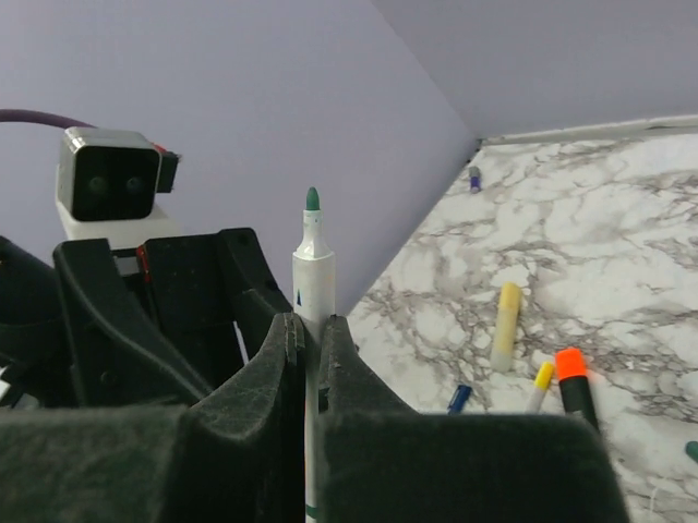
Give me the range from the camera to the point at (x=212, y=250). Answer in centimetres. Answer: 25.6
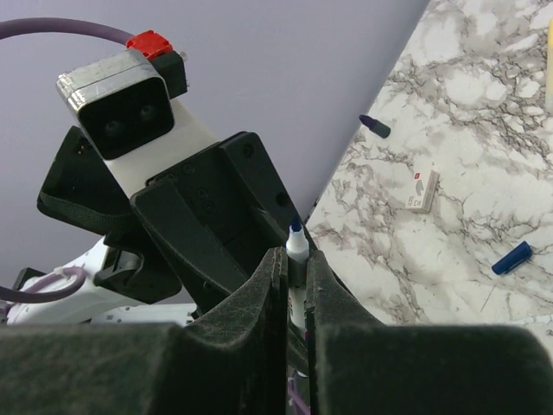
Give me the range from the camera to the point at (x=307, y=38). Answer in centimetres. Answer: 65.4
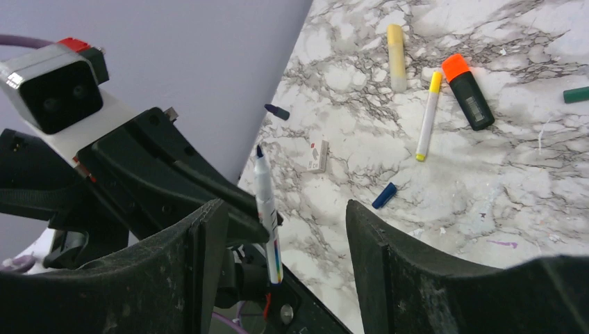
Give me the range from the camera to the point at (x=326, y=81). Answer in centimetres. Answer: 58.7
